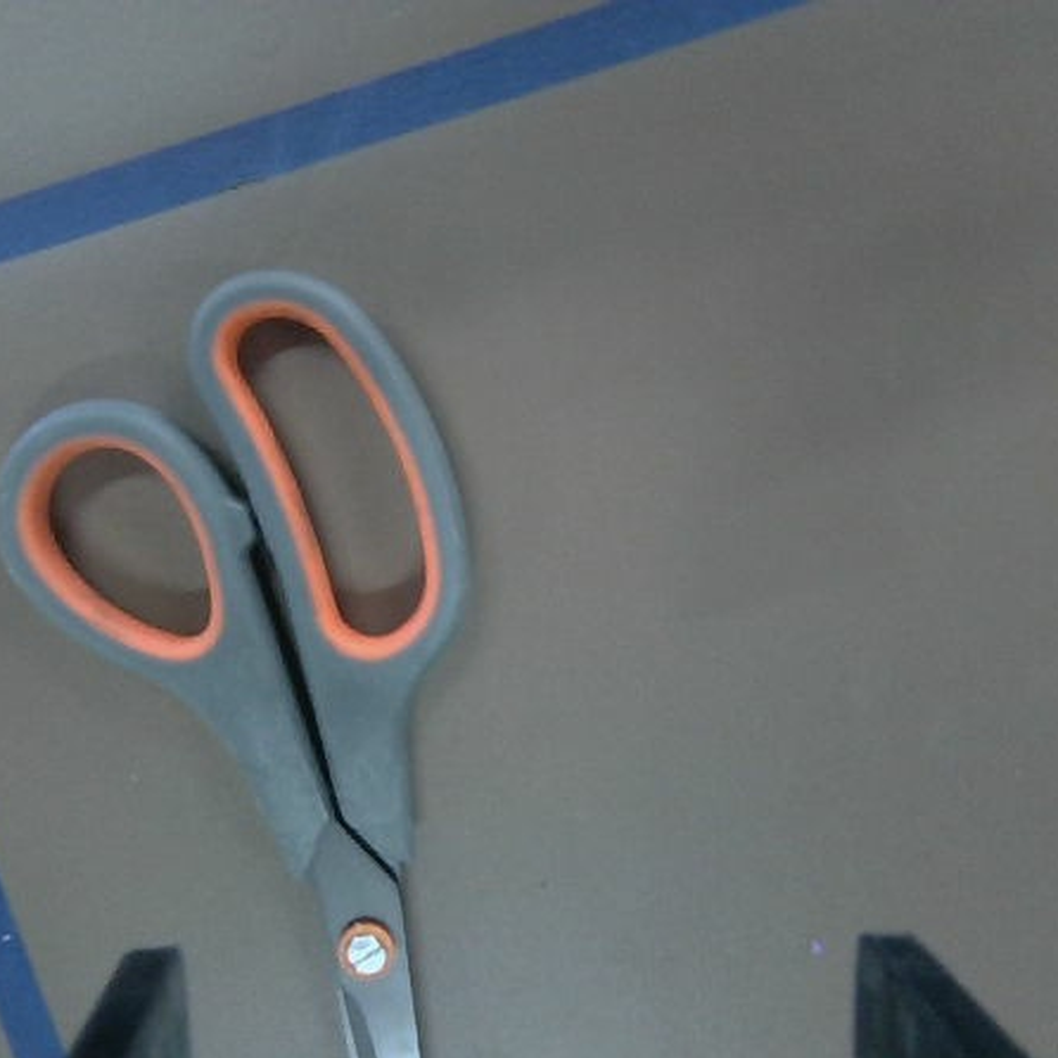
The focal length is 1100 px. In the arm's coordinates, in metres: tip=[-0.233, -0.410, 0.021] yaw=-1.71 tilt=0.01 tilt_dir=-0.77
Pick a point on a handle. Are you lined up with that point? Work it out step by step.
Handle: at (361, 674)
Where the gripper would land: (501, 887)
Error right in the picture ≈ -0.023 m
Error up in the picture ≈ 0.039 m
Picture right, in the arm's axes = (cos(yaw), sin(yaw)) = (cos(-1.71), sin(-1.71)) = (-0.139, -0.990)
Picture up, in the arm's axes = (-sin(yaw), cos(yaw)) = (0.990, -0.139)
Move = error right * picture right + error up * picture up = -0.023 * (-0.139, -0.990) + 0.039 * (0.990, -0.139) = (0.042, 0.017) m
New position = tip + move = (-0.233, -0.410) + (0.042, 0.017) = (-0.191, -0.393) m
Distance to move = sqrt(0.042^2 + 0.017^2) = 0.045 m
Lined up (within 0.02 m)? 0.045 >= 0.02, so no
